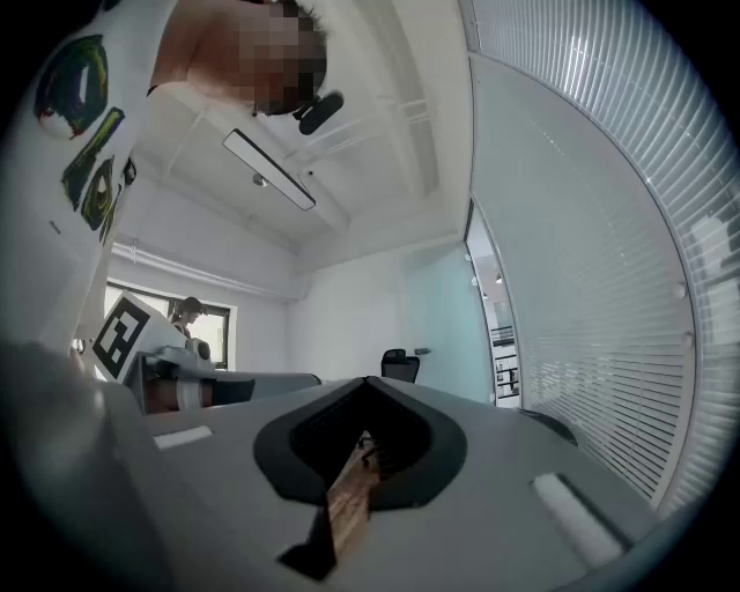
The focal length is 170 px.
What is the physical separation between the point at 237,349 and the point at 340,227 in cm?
259.4

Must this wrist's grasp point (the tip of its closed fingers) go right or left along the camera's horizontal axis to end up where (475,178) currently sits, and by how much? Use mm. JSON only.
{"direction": "right", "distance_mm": 849}

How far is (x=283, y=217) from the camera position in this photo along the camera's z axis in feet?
8.834

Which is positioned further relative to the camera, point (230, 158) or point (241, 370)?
point (241, 370)

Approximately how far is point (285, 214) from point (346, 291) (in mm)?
1679

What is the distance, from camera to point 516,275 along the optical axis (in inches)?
36.15

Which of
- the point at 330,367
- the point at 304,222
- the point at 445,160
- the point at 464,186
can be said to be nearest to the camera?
the point at 464,186

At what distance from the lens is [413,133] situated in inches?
66.57

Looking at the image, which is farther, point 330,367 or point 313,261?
point 313,261

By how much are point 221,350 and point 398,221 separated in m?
3.513

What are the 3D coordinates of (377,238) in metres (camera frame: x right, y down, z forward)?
(0.128, -0.882, 2.759)

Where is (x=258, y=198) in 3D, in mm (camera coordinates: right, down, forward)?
(-1687, -1440, 2200)

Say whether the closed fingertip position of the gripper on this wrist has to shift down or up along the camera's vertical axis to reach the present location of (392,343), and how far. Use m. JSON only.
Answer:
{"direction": "down", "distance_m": 0.627}

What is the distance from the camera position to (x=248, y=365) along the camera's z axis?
227.7cm

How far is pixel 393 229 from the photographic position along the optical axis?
2687mm

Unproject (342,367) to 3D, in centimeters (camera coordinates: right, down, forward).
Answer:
(-39.8, 110.2, 246.4)

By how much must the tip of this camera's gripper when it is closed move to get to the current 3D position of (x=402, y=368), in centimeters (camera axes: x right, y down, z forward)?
(38.2, 79.6, 175.2)

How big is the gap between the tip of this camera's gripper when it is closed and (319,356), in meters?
2.851

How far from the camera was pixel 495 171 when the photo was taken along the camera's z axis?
791mm

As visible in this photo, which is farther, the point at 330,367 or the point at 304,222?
the point at 304,222

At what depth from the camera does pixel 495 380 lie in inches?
65.86

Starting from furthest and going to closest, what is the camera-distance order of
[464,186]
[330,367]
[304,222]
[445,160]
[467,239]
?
[304,222] > [330,367] > [467,239] > [445,160] > [464,186]

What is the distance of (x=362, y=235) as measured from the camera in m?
2.886

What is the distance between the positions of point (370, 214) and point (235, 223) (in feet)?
7.448

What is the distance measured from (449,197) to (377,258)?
1365mm

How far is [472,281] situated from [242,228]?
3.508 meters

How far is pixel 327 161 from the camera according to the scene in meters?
2.004
